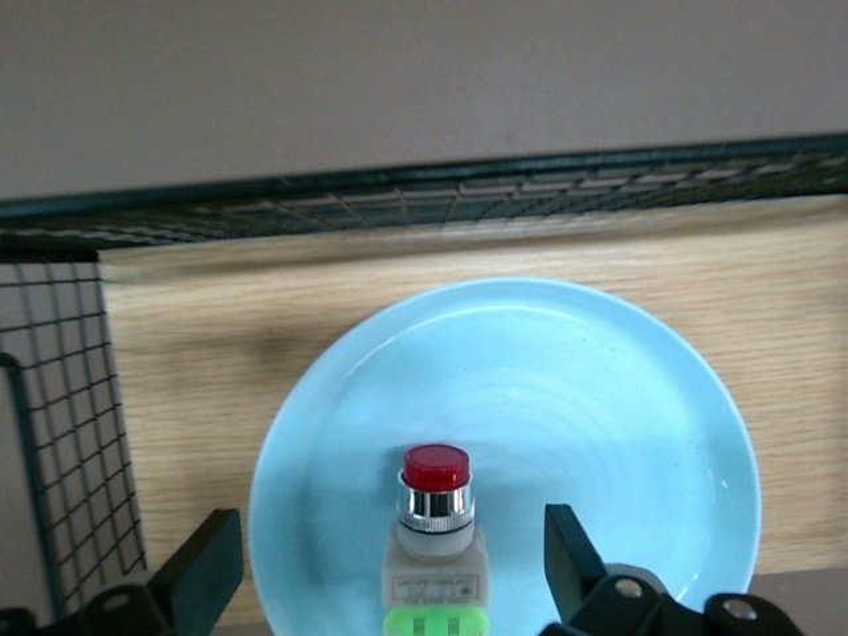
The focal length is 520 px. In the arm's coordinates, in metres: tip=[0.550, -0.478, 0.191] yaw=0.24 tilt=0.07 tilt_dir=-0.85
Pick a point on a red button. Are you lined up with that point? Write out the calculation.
Red button: pixel (436, 530)
Spot straight below the gripper: (397, 486)
Gap right in the picture ≈ 0.013 m
Gap up in the picture ≈ -0.013 m
Picture right, in the arm's axes = (cos(yaw), sin(yaw)) = (cos(0.24), sin(0.24)) = (0.971, 0.238)
Picture up, in the arm's axes = (-sin(yaw), cos(yaw)) = (-0.238, 0.971)
Move = gap right · picture right + gap up · picture up = 0.013 · (0.971, 0.238) + (-0.013) · (-0.238, 0.971) = (0.016, -0.010) m
Goal = tip + move = (0.550, -0.478) + (0.016, -0.010) = (0.566, -0.488) m
Length of the move = √(0.016² + (-0.010)²) = 0.019 m
Lined up (within 0.02 m)? 0.019 < 0.02, so yes
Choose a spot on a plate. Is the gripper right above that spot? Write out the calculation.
Plate: pixel (596, 398)
Spot straight below the gripper: (397, 486)
Gap right in the picture ≈ 0.082 m
Gap up in the picture ≈ 0.023 m
Picture right, in the arm's axes = (cos(yaw), sin(yaw)) = (cos(0.24), sin(0.24)) = (0.971, 0.238)
Picture up, in the arm's axes = (-sin(yaw), cos(yaw)) = (-0.238, 0.971)
Move = gap right · picture right + gap up · picture up = 0.082 · (0.971, 0.238) + 0.023 · (-0.238, 0.971) = (0.074, 0.042) m
Goal = tip + move = (0.550, -0.478) + (0.074, 0.042) = (0.624, -0.436) m
Length of the move = √(0.074² + 0.042²) = 0.085 m
Lined up (within 0.02 m)? 0.085 ≥ 0.02, so no
